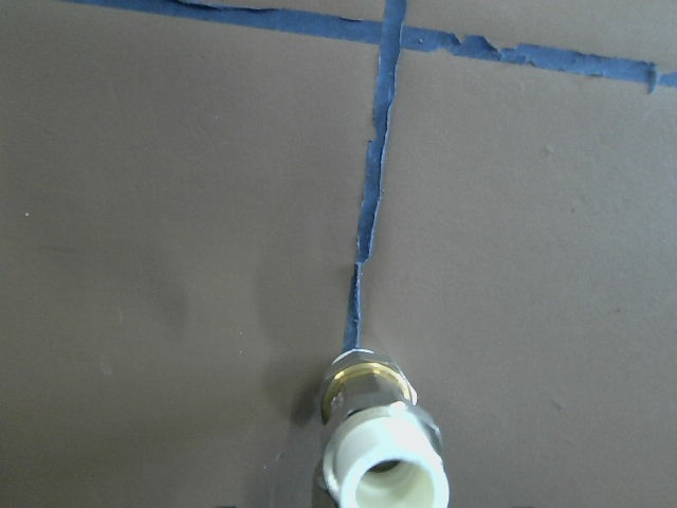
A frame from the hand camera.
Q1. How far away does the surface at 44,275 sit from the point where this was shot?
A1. 227 mm.

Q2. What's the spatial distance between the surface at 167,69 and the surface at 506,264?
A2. Approximately 181 mm.

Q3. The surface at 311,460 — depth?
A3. It's roughly 243 mm from the lens.

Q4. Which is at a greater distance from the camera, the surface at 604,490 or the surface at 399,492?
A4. That would be the surface at 604,490.

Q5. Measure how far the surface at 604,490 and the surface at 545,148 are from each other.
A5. About 178 mm, straight-line.

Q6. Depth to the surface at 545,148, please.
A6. Around 233 mm.

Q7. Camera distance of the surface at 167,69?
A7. That's 220 mm.

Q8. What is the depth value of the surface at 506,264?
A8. The depth is 238 mm.

